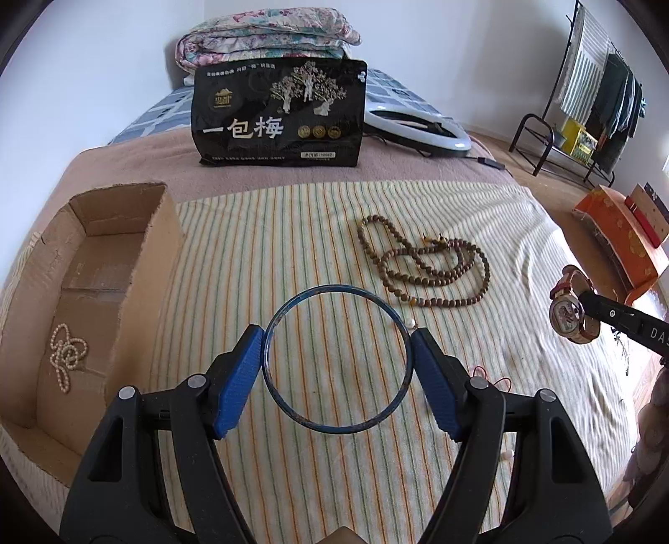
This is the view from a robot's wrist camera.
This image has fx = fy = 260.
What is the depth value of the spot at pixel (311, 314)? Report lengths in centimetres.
19.6
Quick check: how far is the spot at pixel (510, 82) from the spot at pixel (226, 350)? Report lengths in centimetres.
221.4
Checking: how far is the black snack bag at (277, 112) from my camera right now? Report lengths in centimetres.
29.0
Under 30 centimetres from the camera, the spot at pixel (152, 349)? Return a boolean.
true
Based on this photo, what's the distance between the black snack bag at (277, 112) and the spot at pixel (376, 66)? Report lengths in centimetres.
138.8
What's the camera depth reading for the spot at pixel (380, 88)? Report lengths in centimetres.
81.1
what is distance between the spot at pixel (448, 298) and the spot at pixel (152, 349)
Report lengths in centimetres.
25.4
